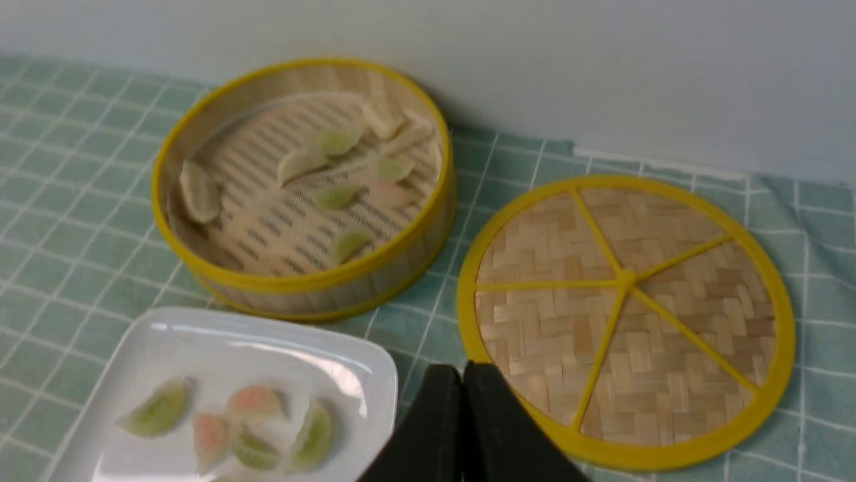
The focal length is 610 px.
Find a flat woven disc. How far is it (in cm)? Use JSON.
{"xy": [535, 254], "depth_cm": 51.0}
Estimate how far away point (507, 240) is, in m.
0.53
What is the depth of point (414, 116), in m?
0.58
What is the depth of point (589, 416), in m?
0.44
